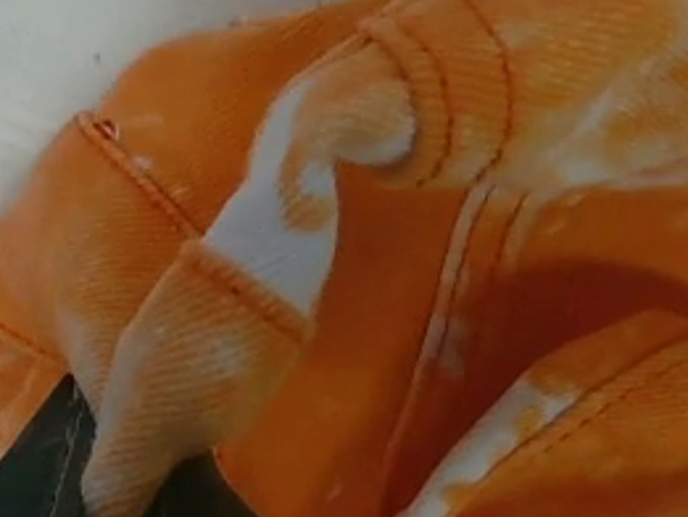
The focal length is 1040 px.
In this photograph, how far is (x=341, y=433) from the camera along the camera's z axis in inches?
7.31

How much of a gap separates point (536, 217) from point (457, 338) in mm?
25

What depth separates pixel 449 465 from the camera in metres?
0.188

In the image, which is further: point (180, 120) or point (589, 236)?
point (589, 236)

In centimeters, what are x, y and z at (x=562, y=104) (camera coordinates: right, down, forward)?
(2.8, -2.0, 14.3)

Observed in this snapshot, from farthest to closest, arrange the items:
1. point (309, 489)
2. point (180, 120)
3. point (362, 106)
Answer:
point (309, 489) → point (180, 120) → point (362, 106)

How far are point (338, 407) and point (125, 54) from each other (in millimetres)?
78

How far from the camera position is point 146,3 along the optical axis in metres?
0.195

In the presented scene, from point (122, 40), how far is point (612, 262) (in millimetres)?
98

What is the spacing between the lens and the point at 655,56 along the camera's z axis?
0.479 ft

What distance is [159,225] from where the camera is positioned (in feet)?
0.475

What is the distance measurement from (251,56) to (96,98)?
0.171ft

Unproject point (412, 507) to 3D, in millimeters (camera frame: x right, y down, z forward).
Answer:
(12, 44, 188)

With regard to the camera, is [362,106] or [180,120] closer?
[362,106]

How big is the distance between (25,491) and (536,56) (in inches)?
3.33

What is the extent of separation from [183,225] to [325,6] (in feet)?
0.158

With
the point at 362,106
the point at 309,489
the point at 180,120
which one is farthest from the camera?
the point at 309,489

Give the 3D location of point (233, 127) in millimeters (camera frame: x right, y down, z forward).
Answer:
(-16, -19, 152)

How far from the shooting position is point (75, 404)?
12.7 centimetres

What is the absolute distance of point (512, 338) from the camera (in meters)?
0.192

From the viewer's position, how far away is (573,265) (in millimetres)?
189

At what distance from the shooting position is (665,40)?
0.478 ft
